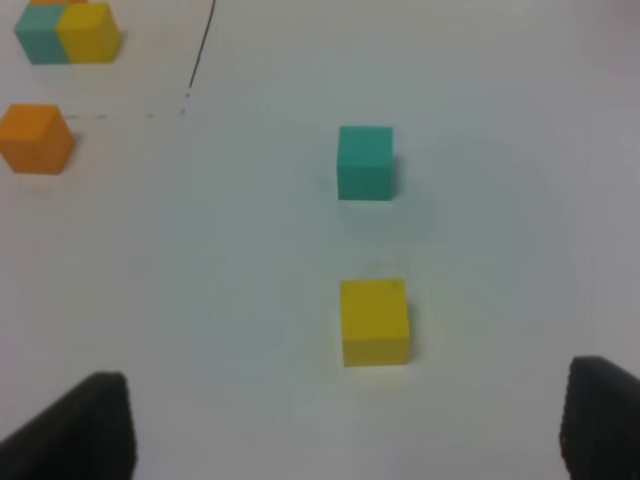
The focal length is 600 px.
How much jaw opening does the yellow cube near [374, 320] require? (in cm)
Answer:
That'd be about 4.0cm.
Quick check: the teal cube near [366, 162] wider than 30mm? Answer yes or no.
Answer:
Yes.
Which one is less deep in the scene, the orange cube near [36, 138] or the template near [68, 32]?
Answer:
It looks like the orange cube is nearer.
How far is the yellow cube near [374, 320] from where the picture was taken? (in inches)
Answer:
Its depth is about 14.0in.
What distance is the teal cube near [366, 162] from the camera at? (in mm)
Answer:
Approximately 431mm.
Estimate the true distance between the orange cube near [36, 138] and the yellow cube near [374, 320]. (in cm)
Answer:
roughly 29.2cm
